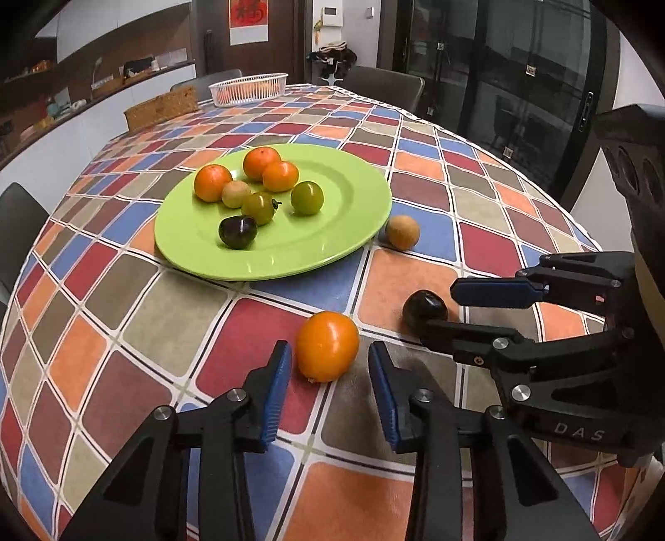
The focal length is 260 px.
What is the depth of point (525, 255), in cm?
19.7
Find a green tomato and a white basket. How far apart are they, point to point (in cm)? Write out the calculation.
Green tomato: at (308, 194), depth ≈ 19.2 cm
White basket: at (250, 89), depth ≈ 56.2 cm
Gap across the image ≈ 53.9 cm
Depth gap = 56.2 - 19.2 = 37.0 cm
Straight-line distance = √(gap across the image² + depth gap²) = √(53.9² + 37.0²) = 65.4 cm
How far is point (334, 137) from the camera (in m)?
0.347
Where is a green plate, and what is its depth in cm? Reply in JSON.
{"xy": [291, 245], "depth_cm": 17.3}
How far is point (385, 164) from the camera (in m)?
0.290
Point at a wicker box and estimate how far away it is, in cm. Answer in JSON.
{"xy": [178, 102], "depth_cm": 54.4}
